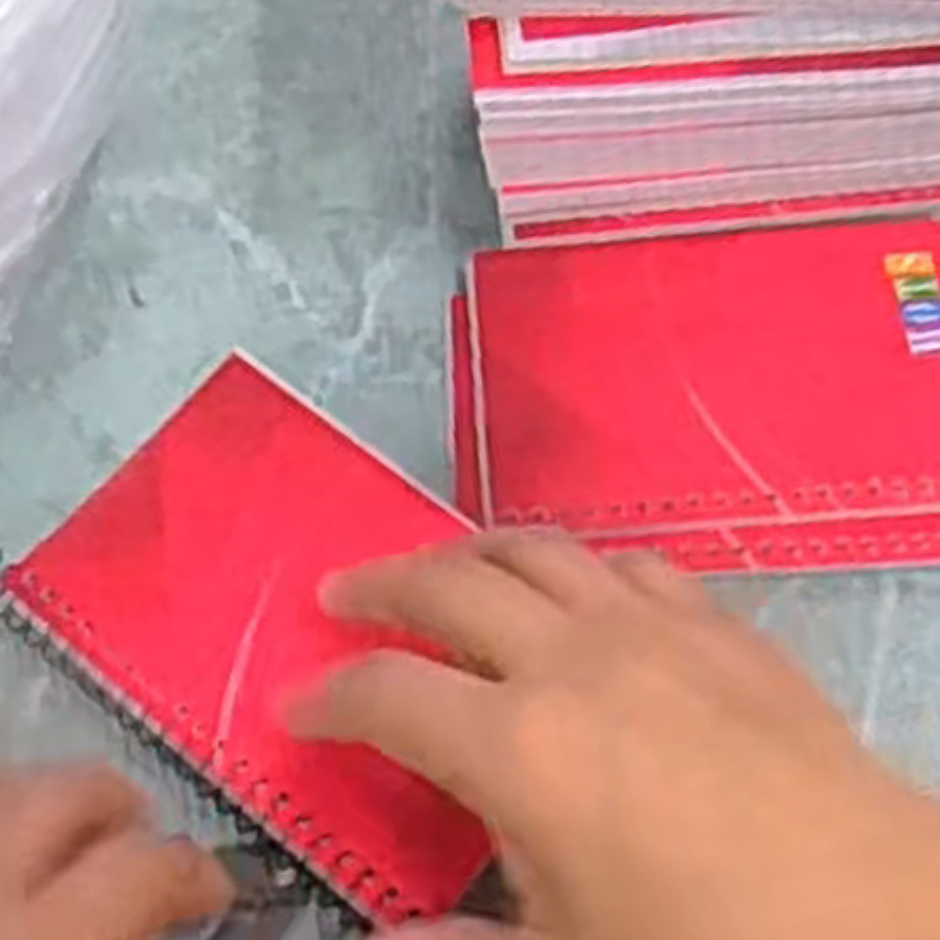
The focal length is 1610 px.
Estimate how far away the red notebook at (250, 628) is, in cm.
37.9
